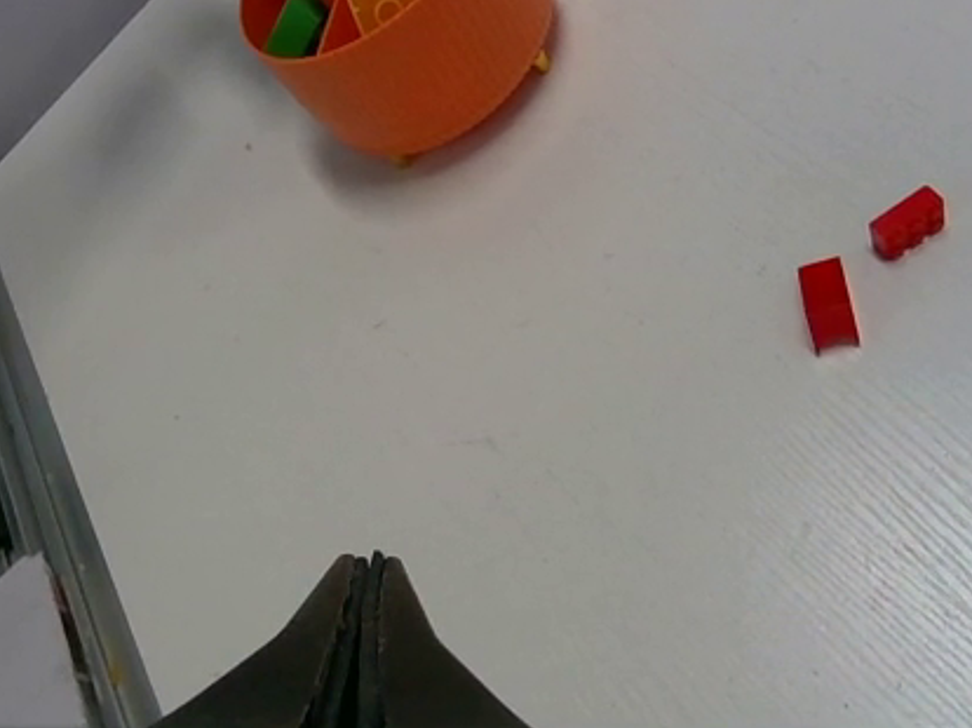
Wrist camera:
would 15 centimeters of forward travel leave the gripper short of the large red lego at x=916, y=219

yes

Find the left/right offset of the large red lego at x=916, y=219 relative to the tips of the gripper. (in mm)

Looks like 193 millimeters right.

